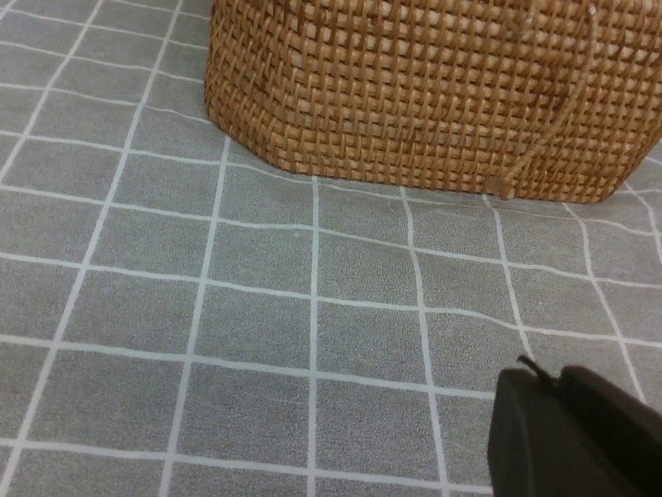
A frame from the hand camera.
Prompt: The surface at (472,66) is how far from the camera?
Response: 29.8 cm

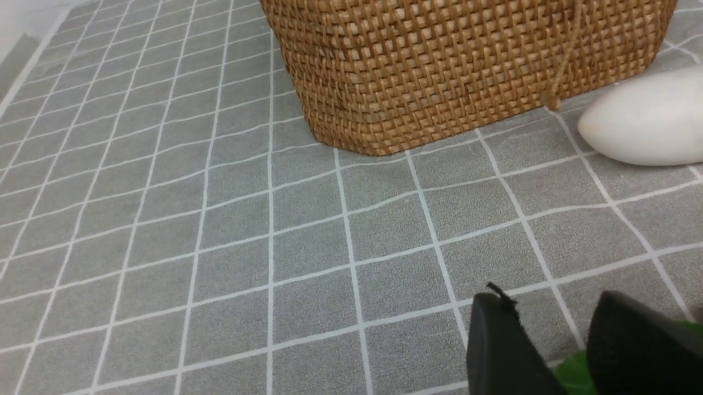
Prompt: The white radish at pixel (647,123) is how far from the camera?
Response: 26.7 cm

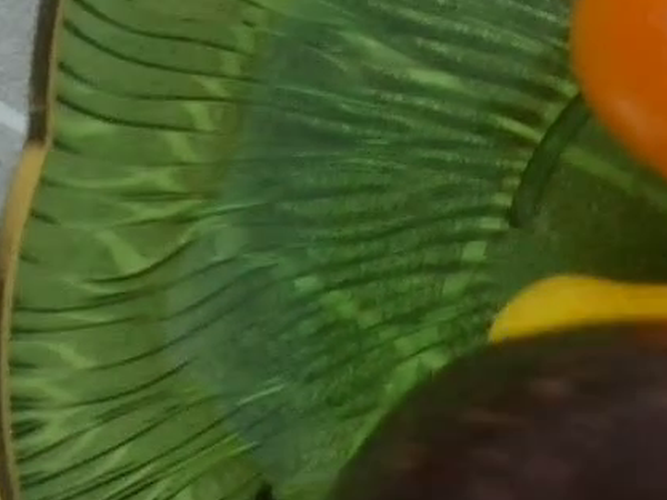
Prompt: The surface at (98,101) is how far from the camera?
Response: 20.7 cm

